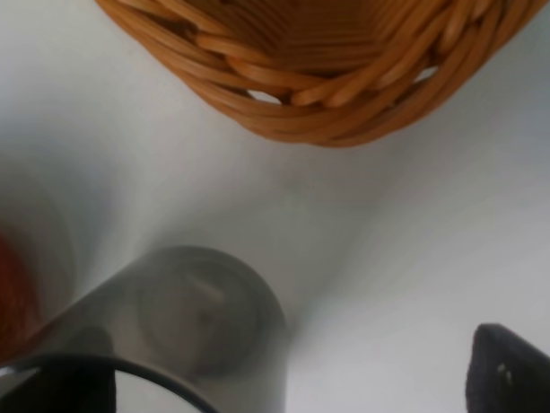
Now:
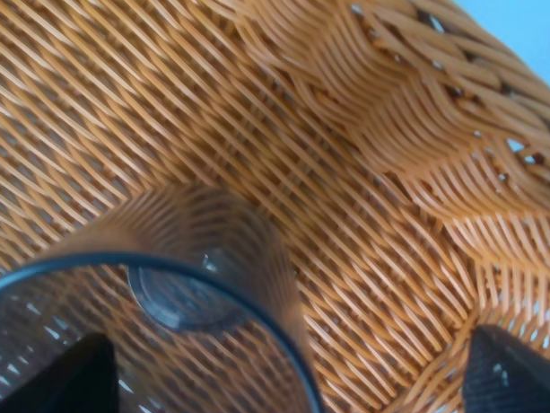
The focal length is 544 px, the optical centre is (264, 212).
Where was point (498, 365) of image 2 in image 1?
on the gripper
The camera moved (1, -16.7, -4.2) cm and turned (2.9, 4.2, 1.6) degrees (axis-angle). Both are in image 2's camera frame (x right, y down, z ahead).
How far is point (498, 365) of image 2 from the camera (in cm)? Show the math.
In image 1: it moves with the camera, so can't triangulate
Estimated depth ≈ 9.5 cm
